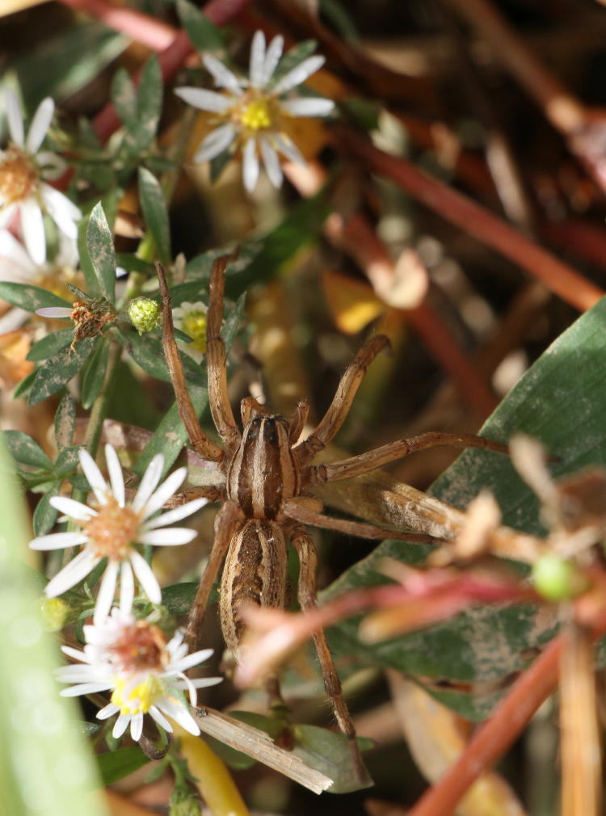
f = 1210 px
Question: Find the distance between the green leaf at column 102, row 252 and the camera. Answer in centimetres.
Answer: Maybe 9.1 centimetres.

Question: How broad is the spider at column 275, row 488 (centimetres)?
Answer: Best guess: 2.6 centimetres.

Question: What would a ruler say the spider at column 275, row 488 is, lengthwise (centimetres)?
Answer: around 4.4 centimetres

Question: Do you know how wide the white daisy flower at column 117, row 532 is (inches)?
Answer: Looks like 0.5 inches.

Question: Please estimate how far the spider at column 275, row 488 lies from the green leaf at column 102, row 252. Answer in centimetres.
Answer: About 2.4 centimetres, straight-line.

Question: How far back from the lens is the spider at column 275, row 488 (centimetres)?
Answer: Roughly 9.9 centimetres.

